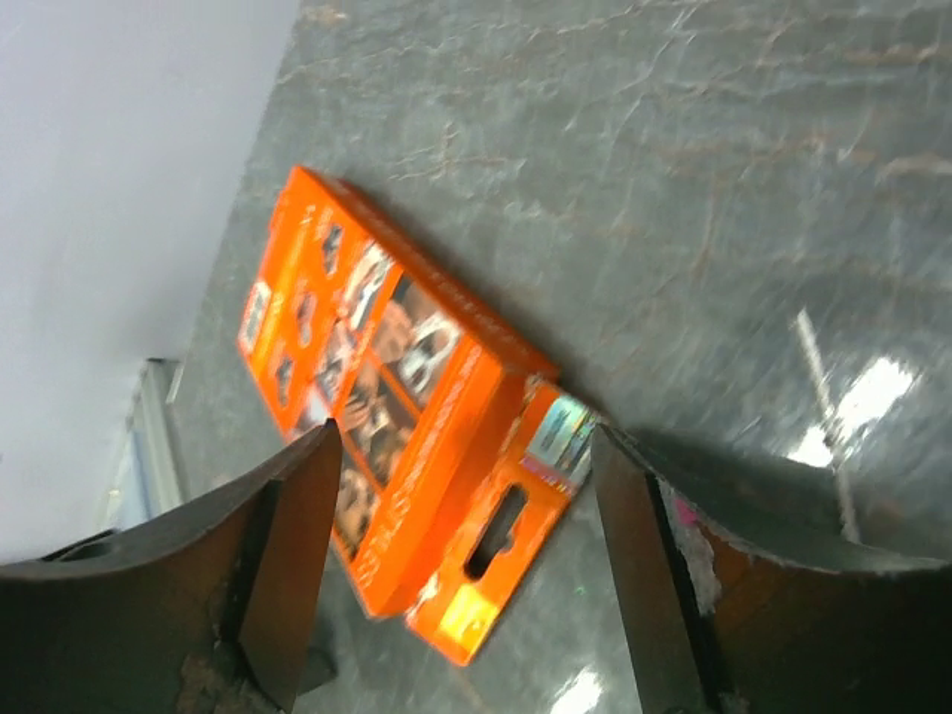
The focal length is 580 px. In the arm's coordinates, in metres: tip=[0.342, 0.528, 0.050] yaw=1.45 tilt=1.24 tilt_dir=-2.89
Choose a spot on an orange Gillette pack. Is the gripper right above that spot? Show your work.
Orange Gillette pack: at (467, 446)
Going straight down, the gripper lands at: (522, 442)
Error right in the picture ≈ -0.010 m
Error up in the picture ≈ -0.001 m
Picture right, in the arm's axes = (cos(yaw), sin(yaw)) = (cos(1.45), sin(1.45)) = (0.121, 0.993)
Picture up, in the arm's axes = (-sin(yaw), cos(yaw)) = (-0.993, 0.121)
Move = error right * picture right + error up * picture up = -0.010 * (0.121, 0.993) + (-0.001) * (-0.993, 0.121) = (0.000, -0.010) m
Target = tip + move = (0.342, 0.528) + (0.000, -0.010) = (0.342, 0.518) m
Length of the move = sqrt(0.000^2 + (-0.010)^2) = 0.010 m
Lined up (within 0.02 m)? 0.010 < 0.02, so yes
